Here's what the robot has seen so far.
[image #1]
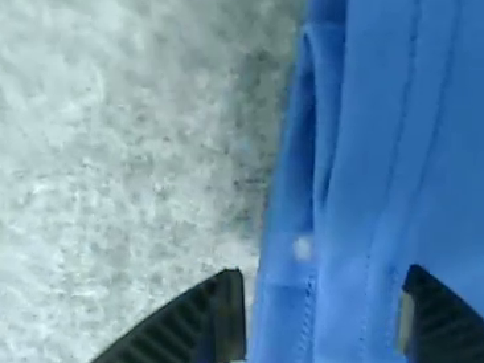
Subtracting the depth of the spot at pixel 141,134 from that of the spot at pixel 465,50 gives -3.0 cm.
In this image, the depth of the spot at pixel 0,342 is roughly 16.9 cm.
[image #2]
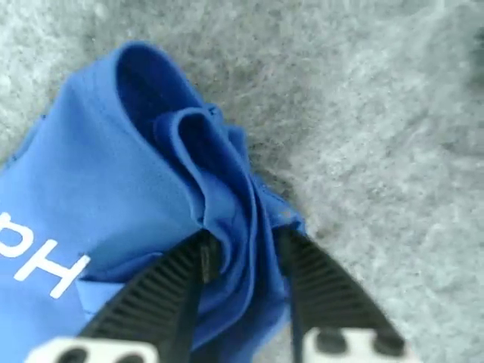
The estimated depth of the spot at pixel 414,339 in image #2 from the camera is 16.1 cm.
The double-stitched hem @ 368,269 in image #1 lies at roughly 12.5 cm from the camera.
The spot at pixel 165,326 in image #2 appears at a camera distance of 8.6 cm.
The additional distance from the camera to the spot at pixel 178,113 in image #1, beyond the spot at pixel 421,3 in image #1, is 3.3 cm.
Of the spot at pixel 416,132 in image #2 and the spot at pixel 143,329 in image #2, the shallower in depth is the spot at pixel 143,329 in image #2.
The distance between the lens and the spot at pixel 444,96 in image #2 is 10.5 cm.
